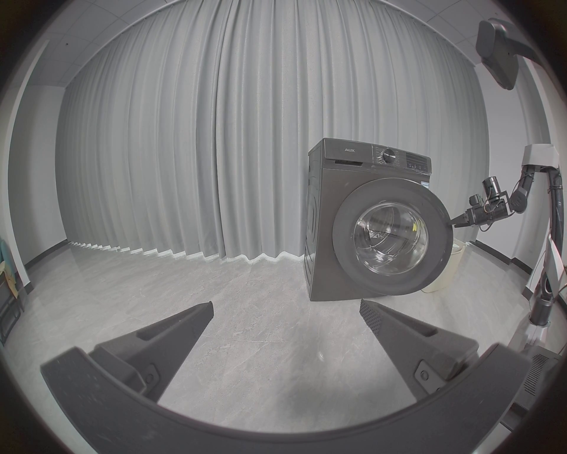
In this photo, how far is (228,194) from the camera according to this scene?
1119 mm

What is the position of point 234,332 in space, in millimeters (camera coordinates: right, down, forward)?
(-232, 512, 629)

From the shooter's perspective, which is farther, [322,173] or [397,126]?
[397,126]

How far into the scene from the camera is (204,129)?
929 mm

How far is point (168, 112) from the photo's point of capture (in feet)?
2.815

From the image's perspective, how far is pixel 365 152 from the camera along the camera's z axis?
548 mm

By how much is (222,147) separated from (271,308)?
1101mm

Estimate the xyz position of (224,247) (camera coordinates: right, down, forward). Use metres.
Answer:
(-0.489, 0.176, 1.243)

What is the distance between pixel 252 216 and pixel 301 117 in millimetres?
814

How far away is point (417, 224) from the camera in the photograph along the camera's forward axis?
64.9 centimetres

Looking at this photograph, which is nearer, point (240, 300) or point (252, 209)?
point (240, 300)

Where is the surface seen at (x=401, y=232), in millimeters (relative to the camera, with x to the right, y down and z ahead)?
(616, 30, 669)

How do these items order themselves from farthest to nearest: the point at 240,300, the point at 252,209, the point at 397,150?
the point at 252,209 > the point at 240,300 > the point at 397,150

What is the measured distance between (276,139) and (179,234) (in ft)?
3.800

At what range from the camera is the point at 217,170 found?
3.381 ft

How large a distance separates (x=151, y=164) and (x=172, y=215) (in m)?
0.489

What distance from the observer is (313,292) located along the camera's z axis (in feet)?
2.595

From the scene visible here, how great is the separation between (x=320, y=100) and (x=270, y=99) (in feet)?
1.170

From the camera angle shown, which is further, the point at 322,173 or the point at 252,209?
the point at 252,209

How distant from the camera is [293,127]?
969mm

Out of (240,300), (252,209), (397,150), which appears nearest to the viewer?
(397,150)

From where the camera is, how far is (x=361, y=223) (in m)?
0.670

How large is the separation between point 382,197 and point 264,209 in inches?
32.08
